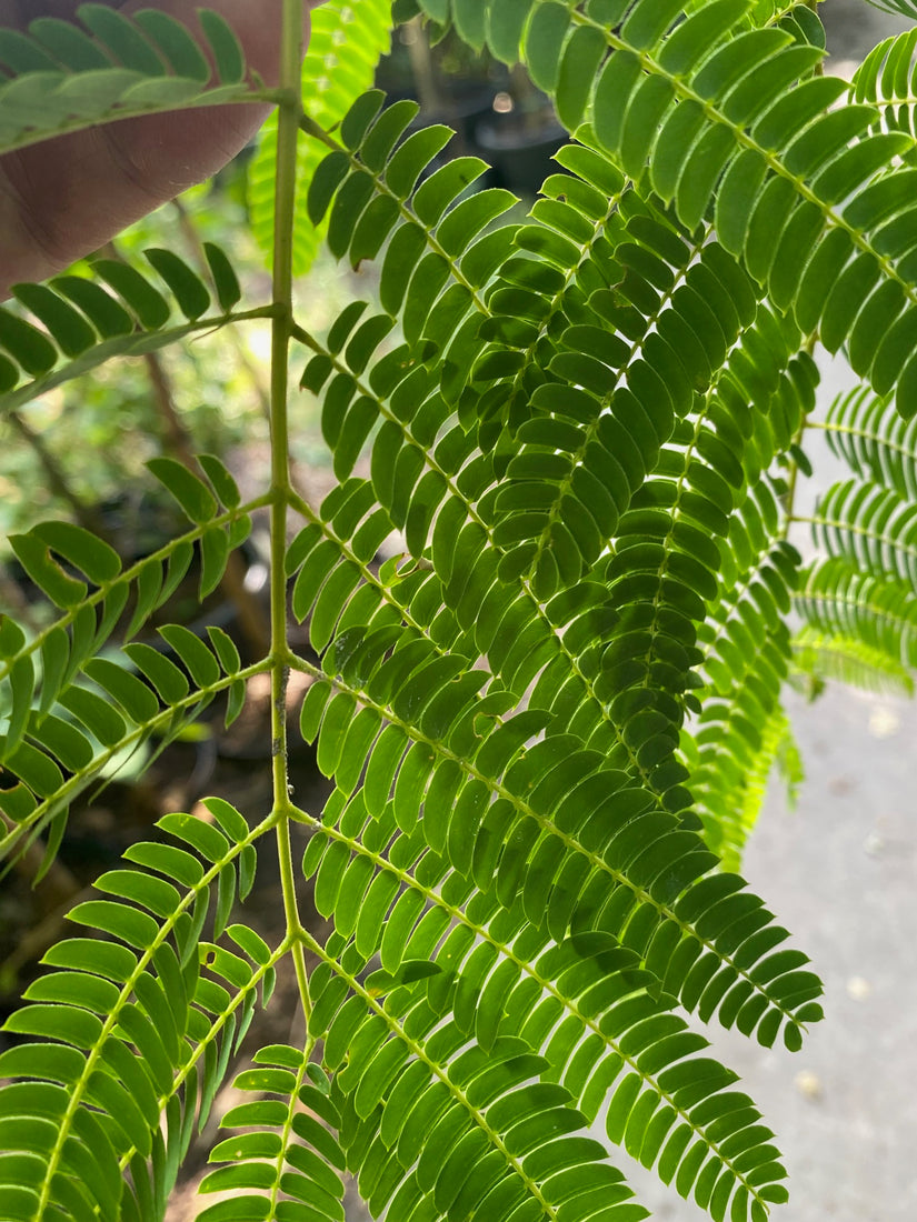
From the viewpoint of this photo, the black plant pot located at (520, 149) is 3.75 m away.
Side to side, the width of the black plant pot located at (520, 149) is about 0.22 m.
